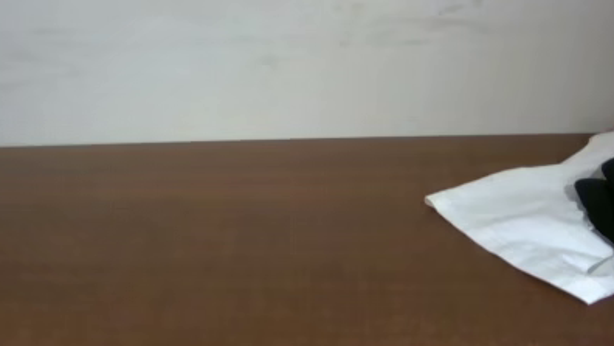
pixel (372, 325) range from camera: 345 millimeters
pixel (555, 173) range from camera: 500 millimeters
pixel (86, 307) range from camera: 370 millimeters
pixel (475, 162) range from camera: 559 millimeters
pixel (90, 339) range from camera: 342 millimeters
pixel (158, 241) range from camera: 447 millimeters
